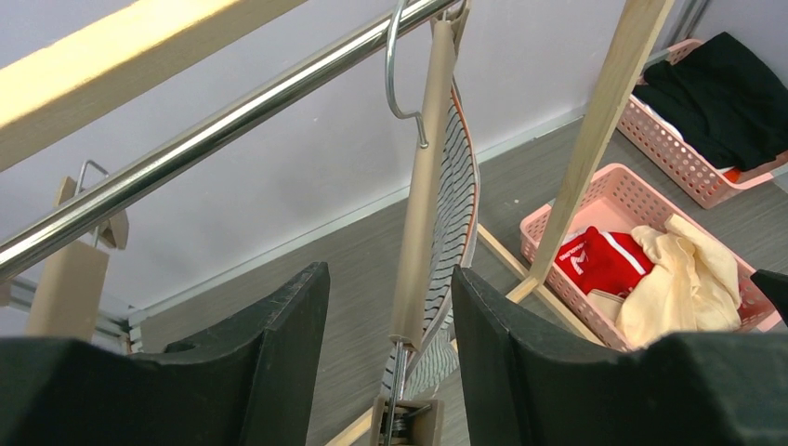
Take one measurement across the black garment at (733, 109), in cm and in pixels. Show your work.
Physical span ≈ 23.8 cm
Edge pixels: (680, 61), (780, 152)
Span in the image = √((780 − 680)² + (152 − 61)²) = 135 px
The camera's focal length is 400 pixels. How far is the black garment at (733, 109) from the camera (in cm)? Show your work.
Depth = focal length × physical span ÷ span in the image = 400 × 23.8 ÷ 135 = 70.5 cm
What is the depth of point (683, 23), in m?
0.753
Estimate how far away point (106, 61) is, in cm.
12.2
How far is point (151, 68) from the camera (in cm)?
12.9
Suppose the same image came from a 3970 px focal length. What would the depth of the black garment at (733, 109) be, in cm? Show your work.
Depth = focal length × physical span ÷ span in the image = 3970 × 23.8 ÷ 135 = 699.9 cm
